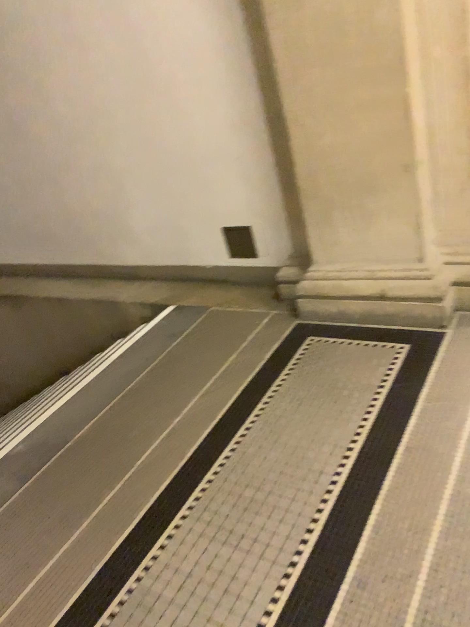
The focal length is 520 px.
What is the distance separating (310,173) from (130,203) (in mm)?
1523

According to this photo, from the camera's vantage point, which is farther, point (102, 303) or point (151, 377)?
point (102, 303)

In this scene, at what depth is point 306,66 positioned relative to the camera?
6.93 ft

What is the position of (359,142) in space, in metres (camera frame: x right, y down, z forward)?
(0.53, -0.69, 2.16)

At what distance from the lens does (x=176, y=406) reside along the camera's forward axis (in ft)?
7.60

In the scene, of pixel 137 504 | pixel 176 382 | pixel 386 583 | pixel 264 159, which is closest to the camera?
pixel 386 583

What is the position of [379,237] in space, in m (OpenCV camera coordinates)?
(0.66, -0.31, 2.35)

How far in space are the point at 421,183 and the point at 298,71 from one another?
70 cm

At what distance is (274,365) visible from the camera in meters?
2.40

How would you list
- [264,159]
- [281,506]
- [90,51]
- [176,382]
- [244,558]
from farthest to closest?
[90,51] > [264,159] > [176,382] > [281,506] > [244,558]

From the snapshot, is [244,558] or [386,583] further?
[244,558]

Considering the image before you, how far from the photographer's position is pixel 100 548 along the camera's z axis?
1.72 meters

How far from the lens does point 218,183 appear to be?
300cm

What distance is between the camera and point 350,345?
7.88ft

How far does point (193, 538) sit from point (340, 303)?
1.33 metres

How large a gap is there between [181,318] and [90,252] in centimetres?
126

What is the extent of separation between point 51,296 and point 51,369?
870mm

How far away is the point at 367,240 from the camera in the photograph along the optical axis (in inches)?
93.8

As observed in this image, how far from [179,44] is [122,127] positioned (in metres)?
0.67

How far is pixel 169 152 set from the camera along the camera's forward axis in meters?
3.06

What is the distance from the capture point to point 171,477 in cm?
192

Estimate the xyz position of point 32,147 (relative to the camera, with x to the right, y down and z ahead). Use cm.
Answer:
(-144, -114, 369)

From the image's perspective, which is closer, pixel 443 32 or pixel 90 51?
pixel 443 32
